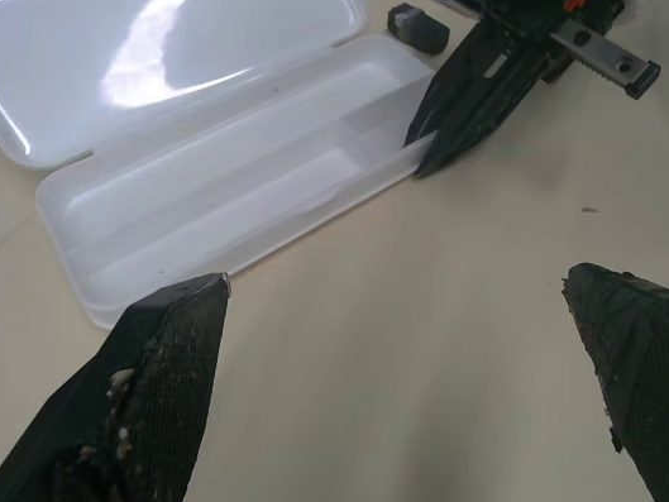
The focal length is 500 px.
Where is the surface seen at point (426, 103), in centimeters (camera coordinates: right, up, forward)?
(4.5, 7.3, 24.1)

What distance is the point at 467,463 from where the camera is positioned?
167mm

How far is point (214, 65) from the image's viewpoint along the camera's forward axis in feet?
0.895

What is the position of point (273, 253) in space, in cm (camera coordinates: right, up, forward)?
(-2.6, -0.1, 22.0)

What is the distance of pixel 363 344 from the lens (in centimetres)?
19.3

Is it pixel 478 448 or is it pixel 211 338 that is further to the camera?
pixel 478 448

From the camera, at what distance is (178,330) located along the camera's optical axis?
2.98 inches

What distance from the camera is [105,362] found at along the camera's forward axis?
6.6cm

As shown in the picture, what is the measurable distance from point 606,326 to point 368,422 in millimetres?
109

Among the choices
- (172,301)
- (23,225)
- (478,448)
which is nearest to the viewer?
(172,301)

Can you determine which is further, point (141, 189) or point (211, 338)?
point (141, 189)

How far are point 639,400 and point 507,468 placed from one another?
4.06 inches

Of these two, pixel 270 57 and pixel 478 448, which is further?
pixel 270 57

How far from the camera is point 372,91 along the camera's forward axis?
276 millimetres

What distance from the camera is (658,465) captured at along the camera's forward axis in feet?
0.232

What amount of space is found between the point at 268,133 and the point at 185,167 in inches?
1.80

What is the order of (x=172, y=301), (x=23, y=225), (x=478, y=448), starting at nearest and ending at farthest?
(x=172, y=301) → (x=478, y=448) → (x=23, y=225)

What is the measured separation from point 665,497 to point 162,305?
0.260ft

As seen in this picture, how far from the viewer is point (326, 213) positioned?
0.726ft

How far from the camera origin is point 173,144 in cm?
25.3

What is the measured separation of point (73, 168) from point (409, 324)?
17.0 centimetres

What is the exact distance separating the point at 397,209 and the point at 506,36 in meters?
0.090

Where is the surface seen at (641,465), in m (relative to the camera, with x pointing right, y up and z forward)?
(0.048, -0.034, 0.075)
